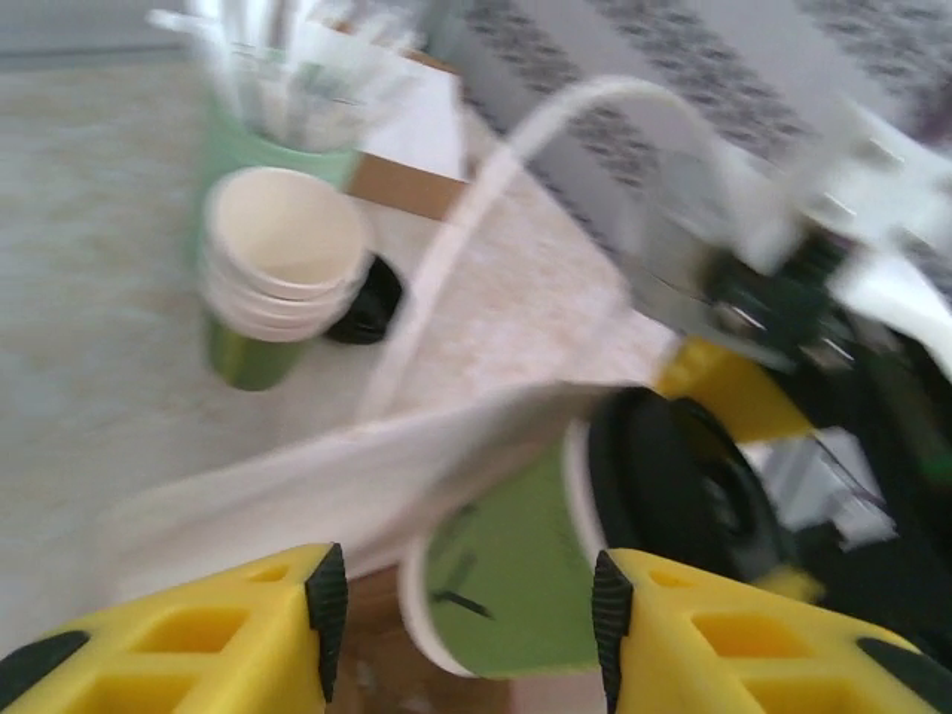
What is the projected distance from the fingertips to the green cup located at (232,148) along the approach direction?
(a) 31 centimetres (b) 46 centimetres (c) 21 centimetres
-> a
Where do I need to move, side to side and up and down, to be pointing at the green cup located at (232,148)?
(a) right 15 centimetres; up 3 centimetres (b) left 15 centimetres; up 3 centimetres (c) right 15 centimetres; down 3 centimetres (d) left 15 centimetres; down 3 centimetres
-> b
